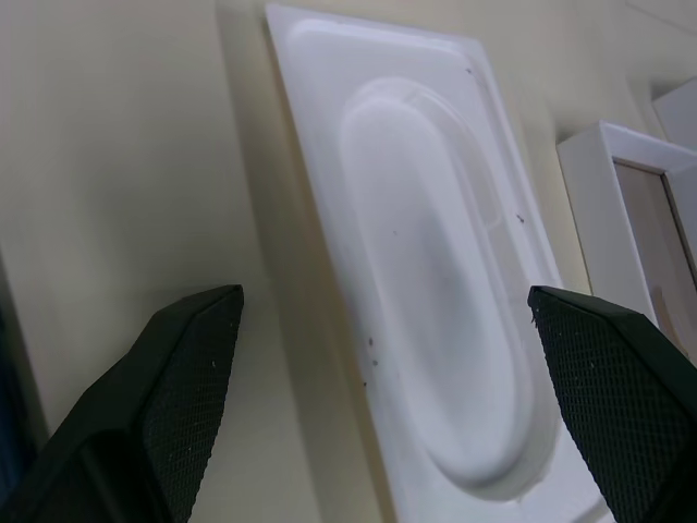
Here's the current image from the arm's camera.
The actual distance between pixel (41, 269) and pixel (457, 234) is close to one hundred seventeen millimetres.
The actual distance between pixel (643, 186) and pixel (263, 180) is close to two hundred eleven millimetres.
The actual distance between pixel (81, 369) and pixel (295, 53) is close to one hundred three millimetres.
The camera sees pixel (263, 180) at a depth of one hundred fourteen millimetres.
Pixel (295, 53) is at a depth of one hundred twenty-nine millimetres.
From the lens, pixel (81, 369) is about eighty-four millimetres away.
